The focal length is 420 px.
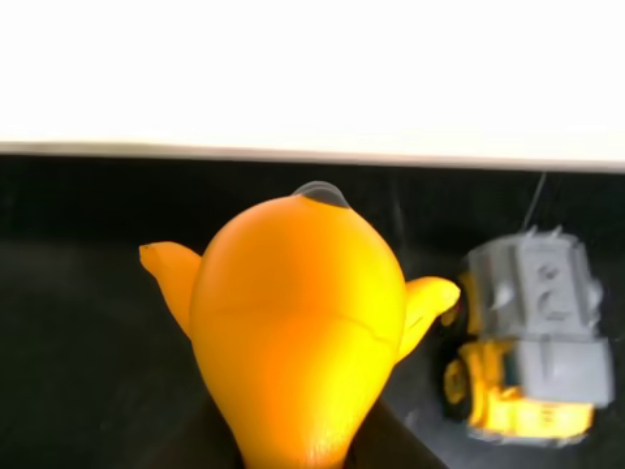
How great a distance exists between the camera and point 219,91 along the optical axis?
0.212m

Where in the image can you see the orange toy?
(294, 326)

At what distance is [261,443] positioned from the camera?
0.204 feet

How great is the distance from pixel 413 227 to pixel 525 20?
5.23 inches

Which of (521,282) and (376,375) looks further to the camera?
(521,282)

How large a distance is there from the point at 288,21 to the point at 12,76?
151 mm

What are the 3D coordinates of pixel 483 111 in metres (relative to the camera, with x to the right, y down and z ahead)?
(0.083, -0.060, 0.216)

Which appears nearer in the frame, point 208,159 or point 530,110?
point 530,110

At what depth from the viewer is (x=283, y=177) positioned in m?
0.306

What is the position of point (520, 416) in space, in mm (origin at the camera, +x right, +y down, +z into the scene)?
(99, 87, 213)

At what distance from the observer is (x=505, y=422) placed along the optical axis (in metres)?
0.217

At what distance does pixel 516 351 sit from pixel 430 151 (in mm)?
101

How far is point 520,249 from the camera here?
22.0 cm

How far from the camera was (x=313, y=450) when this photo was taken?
6.2cm

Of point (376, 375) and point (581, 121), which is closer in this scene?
point (376, 375)

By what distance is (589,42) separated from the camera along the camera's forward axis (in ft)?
0.769

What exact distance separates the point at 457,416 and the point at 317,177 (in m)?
0.175

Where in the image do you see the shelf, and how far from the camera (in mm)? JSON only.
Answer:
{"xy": [275, 77], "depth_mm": 216}

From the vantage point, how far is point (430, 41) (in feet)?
0.750
